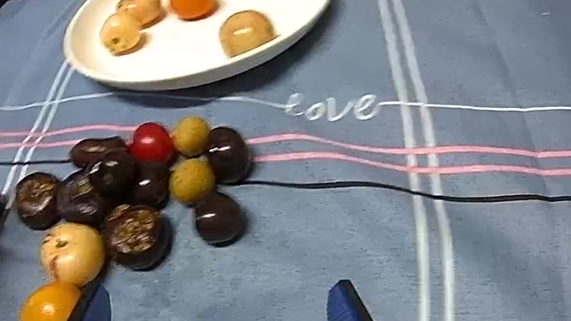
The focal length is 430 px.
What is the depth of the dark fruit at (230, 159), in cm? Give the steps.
Physical size ≈ 3.6 cm
Edge pixels: (215, 127), (240, 180)
Apparent size = √((240 - 215)² + (180 - 127)²) = 59 px
Depth = focal length · physical size / apparent size = 430 · 3.6 / 59 = 26.2 cm
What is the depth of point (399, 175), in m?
0.24
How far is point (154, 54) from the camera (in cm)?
37.2
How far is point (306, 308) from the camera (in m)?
0.21
